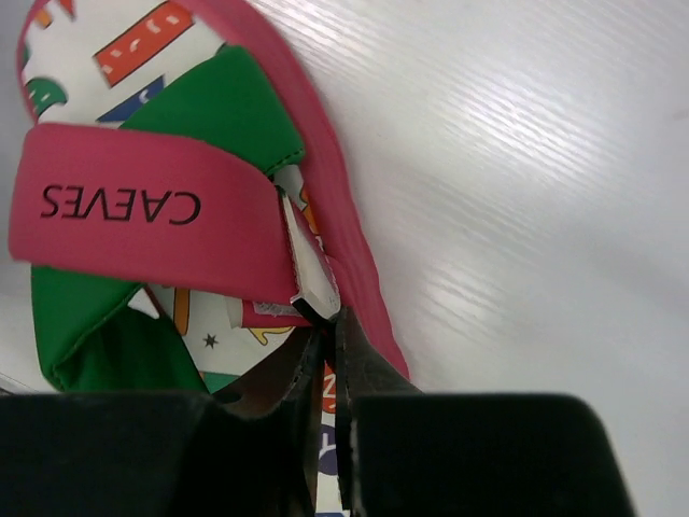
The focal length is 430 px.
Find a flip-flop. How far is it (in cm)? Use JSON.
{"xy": [180, 70], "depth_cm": 15.4}
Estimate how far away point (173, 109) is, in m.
0.137
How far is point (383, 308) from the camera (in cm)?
19.4
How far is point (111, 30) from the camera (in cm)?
15.5
